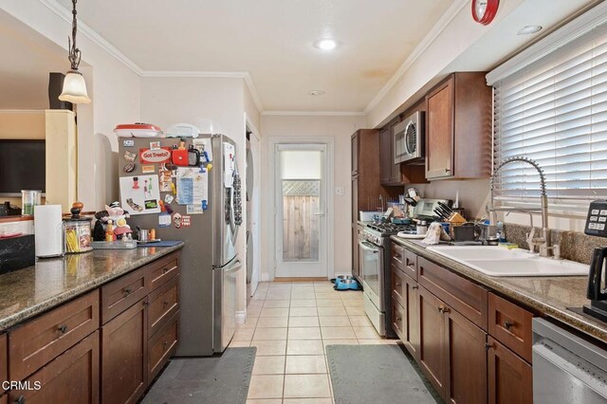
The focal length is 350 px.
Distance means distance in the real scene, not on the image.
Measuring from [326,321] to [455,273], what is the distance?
198 cm

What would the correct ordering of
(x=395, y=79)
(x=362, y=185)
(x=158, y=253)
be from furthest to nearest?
(x=362, y=185) → (x=395, y=79) → (x=158, y=253)

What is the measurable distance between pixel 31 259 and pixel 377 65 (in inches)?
119

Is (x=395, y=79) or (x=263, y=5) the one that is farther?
(x=395, y=79)

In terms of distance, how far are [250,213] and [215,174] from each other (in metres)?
1.59

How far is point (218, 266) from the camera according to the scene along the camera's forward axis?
8.89 ft

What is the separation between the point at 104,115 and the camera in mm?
2791

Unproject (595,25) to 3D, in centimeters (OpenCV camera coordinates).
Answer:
(138, -84, 168)

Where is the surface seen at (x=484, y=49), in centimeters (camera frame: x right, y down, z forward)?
(109, -92, 213)

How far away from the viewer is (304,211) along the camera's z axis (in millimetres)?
5309

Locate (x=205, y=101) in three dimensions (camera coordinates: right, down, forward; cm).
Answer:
(-96, -98, 347)

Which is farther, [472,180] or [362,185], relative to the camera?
[362,185]

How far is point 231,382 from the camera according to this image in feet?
7.75

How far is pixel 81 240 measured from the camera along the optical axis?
222 cm

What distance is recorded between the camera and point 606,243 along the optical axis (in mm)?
1627

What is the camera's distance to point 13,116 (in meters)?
3.60

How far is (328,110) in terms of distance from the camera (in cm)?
508

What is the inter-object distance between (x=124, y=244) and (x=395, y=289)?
210 centimetres

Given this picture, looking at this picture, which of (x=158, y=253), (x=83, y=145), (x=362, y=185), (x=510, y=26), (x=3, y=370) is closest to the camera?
(x=3, y=370)

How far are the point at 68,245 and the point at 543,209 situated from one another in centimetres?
275

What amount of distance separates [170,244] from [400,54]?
2431 millimetres

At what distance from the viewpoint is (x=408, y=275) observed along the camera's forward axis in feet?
8.45

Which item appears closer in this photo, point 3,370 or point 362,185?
point 3,370
